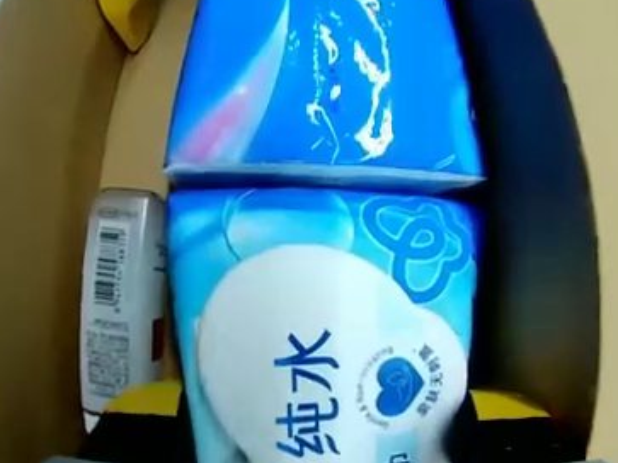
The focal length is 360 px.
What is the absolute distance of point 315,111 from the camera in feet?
0.310

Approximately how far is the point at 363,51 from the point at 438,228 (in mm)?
57

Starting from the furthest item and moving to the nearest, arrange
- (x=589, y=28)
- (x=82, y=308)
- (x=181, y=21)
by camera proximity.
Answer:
1. (x=181, y=21)
2. (x=82, y=308)
3. (x=589, y=28)

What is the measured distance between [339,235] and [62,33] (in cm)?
12.5

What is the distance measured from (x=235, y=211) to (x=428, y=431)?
8.0 cm

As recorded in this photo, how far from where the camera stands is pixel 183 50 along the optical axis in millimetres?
156

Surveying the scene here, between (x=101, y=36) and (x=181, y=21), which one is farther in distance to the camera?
(x=181, y=21)

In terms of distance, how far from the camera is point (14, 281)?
86 mm

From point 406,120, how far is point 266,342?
71mm

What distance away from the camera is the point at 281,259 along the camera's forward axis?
0.087 m

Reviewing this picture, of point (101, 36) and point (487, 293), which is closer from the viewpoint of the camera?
point (487, 293)

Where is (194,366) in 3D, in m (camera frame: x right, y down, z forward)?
(-0.029, 0.035, 0.085)

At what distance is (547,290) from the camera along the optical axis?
0.251 ft

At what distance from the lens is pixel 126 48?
0.150 m

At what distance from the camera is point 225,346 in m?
0.081

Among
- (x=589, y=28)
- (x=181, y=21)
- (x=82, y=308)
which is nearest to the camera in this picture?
(x=589, y=28)

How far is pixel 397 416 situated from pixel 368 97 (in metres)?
0.087

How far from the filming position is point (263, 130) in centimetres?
9.3

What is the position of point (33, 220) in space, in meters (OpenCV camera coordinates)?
(-0.094, -0.003, 0.097)

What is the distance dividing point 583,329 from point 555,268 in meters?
0.017

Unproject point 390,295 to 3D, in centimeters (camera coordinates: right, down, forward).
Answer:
(2.0, 1.6, 8.7)

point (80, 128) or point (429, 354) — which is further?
point (80, 128)

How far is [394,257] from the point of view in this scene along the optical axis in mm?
95
